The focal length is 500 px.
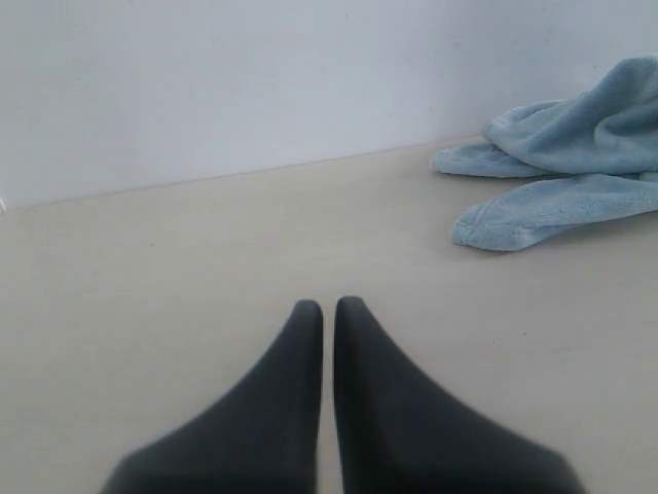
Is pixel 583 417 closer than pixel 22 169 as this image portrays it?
Yes

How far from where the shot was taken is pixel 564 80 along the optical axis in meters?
0.657

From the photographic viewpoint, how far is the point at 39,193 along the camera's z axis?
0.689 meters

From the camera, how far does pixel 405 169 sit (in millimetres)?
627

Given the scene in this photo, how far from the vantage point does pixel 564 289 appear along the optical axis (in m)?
0.398

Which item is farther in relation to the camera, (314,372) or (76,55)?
(76,55)

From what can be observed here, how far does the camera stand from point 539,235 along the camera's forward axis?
0.459 m

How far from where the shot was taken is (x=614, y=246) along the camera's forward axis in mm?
434

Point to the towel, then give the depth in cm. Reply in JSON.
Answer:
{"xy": [576, 165], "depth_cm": 49.9}

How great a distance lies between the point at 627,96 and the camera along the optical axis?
45.3 centimetres

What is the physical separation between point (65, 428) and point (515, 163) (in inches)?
19.11

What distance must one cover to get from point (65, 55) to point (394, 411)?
2.122 ft

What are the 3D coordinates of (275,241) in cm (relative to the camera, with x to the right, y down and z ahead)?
(-5.4, 1.8, 52.9)

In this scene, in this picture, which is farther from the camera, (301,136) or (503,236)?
(301,136)

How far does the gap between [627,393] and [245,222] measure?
395 millimetres

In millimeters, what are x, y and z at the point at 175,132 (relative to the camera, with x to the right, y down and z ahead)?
(-195, -118, 654)

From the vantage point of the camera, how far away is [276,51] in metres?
0.608

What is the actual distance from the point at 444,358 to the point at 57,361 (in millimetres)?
309
